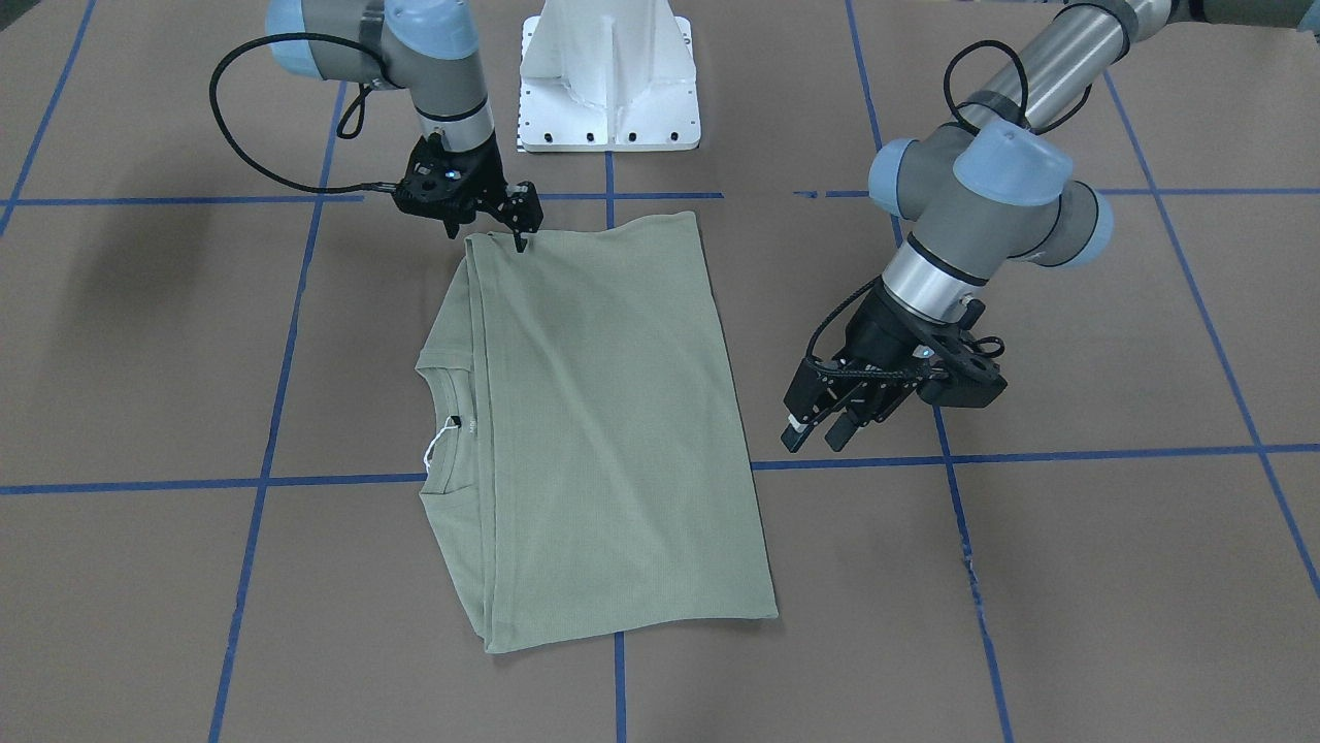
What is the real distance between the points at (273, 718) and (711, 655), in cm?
44.3
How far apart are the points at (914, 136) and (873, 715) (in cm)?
80.2
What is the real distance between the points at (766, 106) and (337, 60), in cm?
63.0
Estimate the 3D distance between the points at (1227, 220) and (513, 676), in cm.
114.7
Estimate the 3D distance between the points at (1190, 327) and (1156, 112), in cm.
38.7
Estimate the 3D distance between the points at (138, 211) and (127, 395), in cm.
27.9
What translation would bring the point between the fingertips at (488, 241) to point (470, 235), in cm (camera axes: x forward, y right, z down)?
2.0, -2.8, -1.2
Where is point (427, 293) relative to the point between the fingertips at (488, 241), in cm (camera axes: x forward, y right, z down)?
1.0, -8.1, 6.5
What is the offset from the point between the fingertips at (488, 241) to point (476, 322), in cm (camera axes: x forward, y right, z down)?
-1.2, -1.1, 10.4
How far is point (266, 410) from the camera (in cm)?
84.6
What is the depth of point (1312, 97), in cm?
114.2
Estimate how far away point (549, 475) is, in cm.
82.2
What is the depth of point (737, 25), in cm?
115.0
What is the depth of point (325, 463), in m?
0.819
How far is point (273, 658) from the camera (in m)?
0.733
